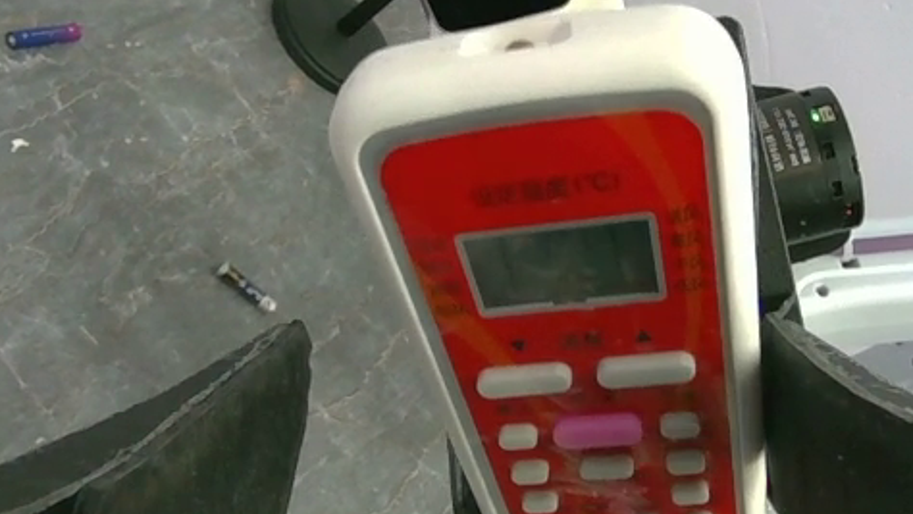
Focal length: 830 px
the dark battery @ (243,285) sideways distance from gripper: left 184 mm
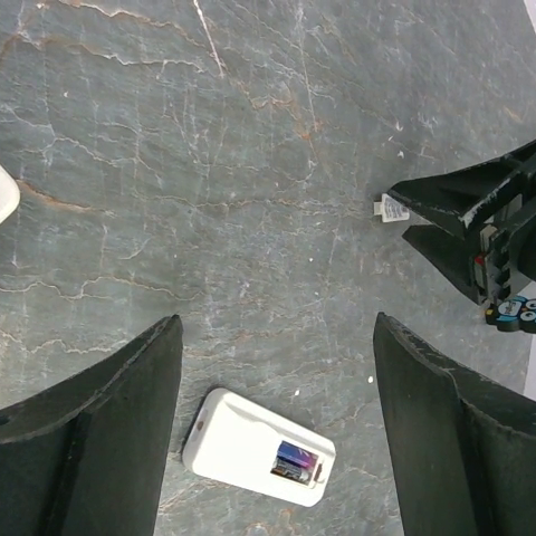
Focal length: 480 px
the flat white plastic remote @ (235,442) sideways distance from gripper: left 27 mm
